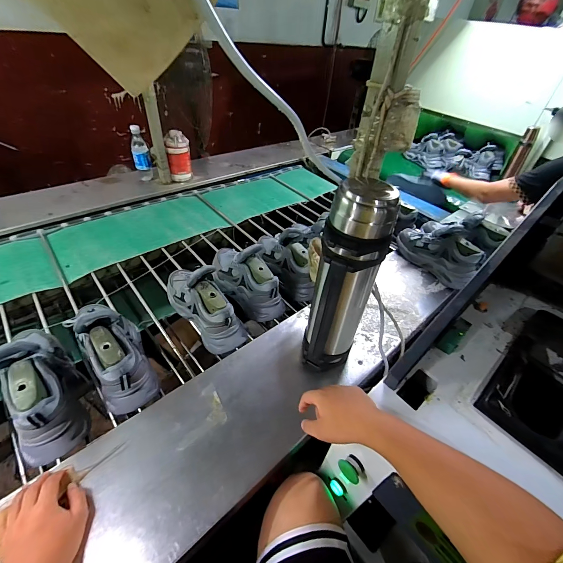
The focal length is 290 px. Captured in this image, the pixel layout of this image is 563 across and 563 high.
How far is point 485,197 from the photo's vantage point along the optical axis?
1.14m

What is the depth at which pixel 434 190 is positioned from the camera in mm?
1381

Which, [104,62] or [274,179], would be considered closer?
[104,62]

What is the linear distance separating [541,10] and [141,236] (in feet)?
8.25

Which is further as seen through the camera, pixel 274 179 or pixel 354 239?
pixel 274 179

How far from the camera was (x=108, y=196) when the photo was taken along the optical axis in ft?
3.89

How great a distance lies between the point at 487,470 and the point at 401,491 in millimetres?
119

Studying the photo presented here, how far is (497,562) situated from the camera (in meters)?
0.28

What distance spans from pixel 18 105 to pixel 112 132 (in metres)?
0.50

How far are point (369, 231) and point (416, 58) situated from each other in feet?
6.24

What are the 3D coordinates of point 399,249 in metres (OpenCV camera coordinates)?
(0.412, -0.112, 0.992)

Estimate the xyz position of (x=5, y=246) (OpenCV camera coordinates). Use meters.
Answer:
(-0.851, -0.109, 0.946)

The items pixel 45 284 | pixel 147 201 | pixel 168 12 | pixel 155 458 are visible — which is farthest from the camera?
pixel 147 201

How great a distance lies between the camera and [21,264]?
0.90 metres

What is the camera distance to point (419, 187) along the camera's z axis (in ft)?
4.67

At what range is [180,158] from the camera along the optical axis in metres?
1.20

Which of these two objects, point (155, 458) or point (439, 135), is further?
point (439, 135)

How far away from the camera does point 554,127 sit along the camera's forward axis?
1.38 m

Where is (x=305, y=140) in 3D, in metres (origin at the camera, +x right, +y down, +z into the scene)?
(0.031, -0.175, 0.361)

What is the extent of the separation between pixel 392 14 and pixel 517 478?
66.0 cm

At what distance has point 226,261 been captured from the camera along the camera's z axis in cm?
85.8

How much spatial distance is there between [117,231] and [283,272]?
0.63 metres

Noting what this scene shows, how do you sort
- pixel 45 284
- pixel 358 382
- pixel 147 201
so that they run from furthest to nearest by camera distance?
pixel 147 201, pixel 45 284, pixel 358 382
